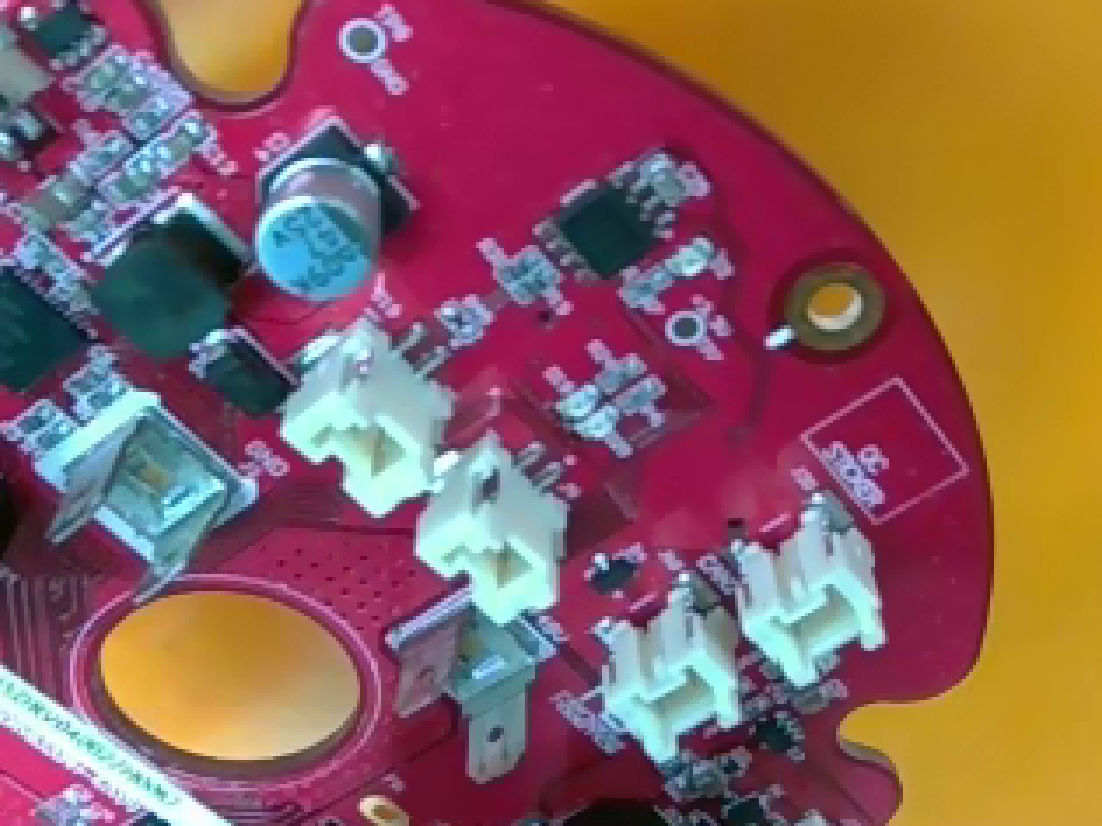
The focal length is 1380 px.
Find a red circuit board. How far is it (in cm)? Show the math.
Position in the image: (680, 407)
Opposite edges: (5, 477), (984, 477)
Span in pixels = 984 - 5 = 979 px
Actual span ≈ 6.8 cm
Distance from the camera = focal length * actual span / span in pixels = 1380 * 6.8 / 979 = 9.6 cm
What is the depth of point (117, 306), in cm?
8.7
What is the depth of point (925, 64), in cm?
12.3
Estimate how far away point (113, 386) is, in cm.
9.1
